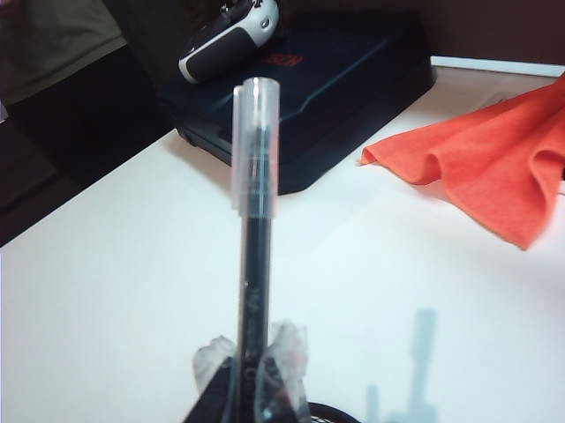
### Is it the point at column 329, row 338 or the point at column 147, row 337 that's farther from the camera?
the point at column 147, row 337

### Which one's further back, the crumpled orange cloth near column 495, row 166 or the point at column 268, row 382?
the crumpled orange cloth near column 495, row 166

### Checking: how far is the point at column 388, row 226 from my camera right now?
14.4 inches

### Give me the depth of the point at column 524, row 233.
11.9 inches

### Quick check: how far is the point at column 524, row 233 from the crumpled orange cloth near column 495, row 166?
3.1 inches

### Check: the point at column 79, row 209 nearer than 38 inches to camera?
yes

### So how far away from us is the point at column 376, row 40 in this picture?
18.2 inches

